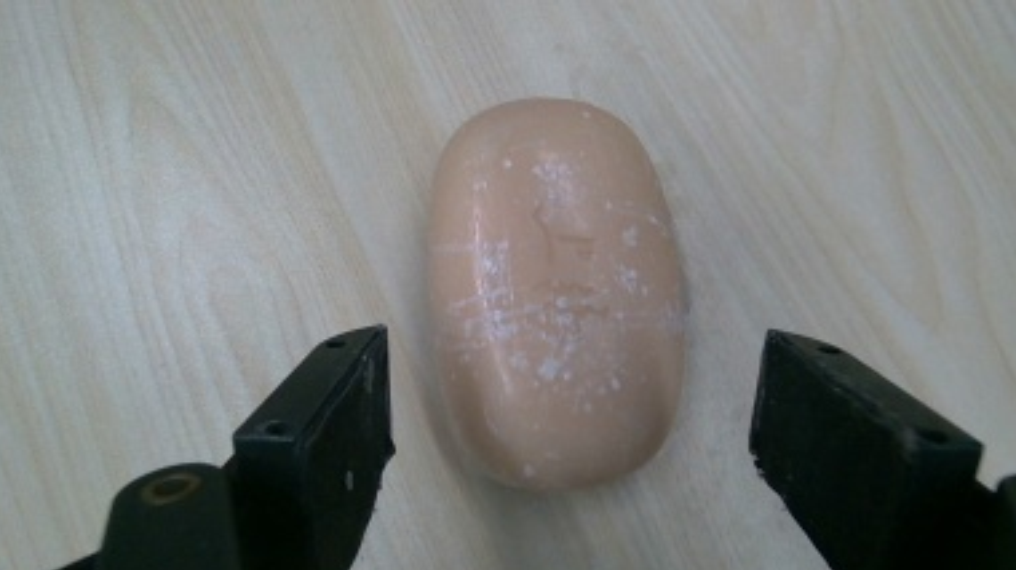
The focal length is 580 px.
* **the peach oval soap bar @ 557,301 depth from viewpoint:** 4.9in
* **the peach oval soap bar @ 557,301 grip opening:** 2.2in
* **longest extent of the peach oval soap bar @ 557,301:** 3.5in
